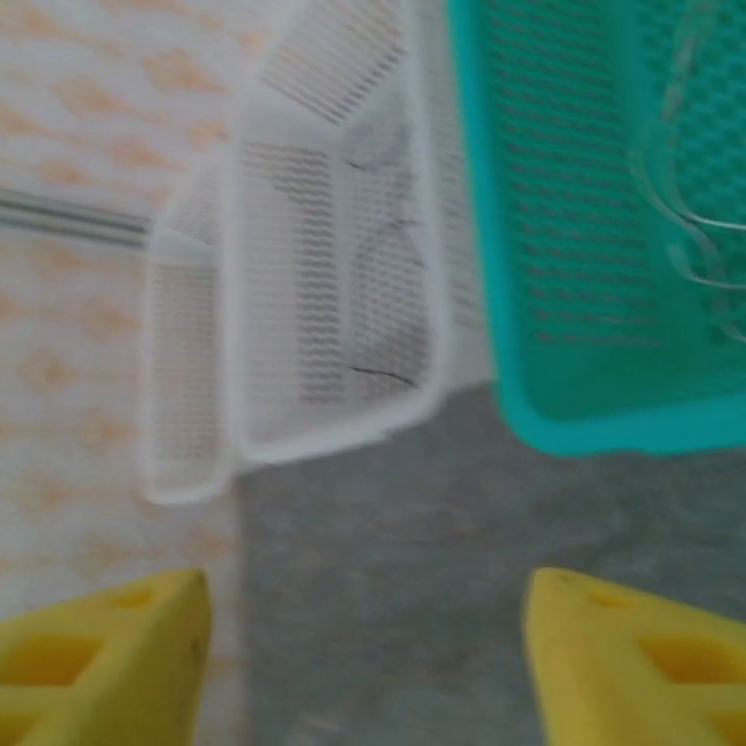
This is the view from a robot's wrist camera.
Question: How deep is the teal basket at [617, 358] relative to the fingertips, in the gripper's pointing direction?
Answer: The teal basket at [617, 358] is 18.7 cm ahead.

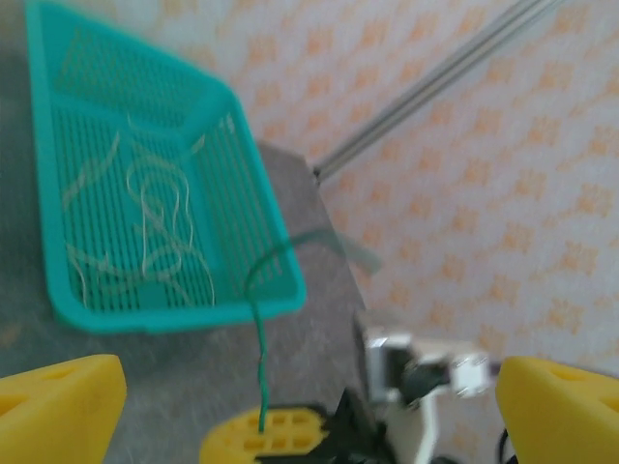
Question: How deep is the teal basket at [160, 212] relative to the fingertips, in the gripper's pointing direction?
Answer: The teal basket at [160, 212] is 36.5 cm ahead.

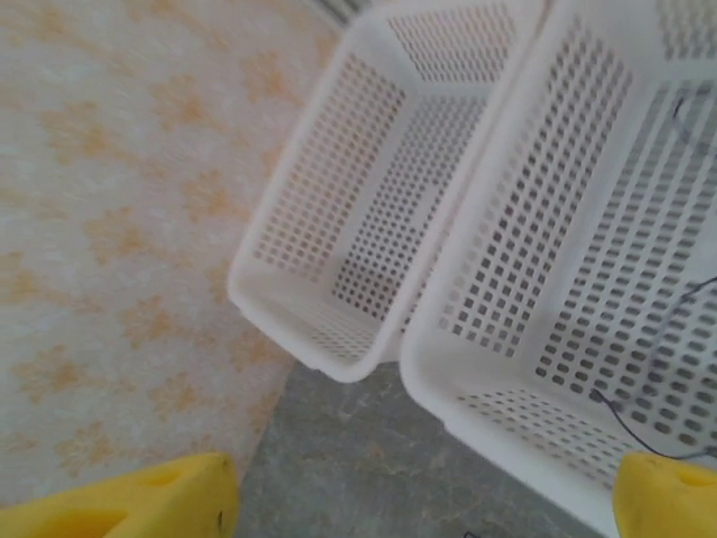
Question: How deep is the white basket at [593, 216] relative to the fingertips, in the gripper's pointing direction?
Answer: The white basket at [593, 216] is 31.8 cm ahead.

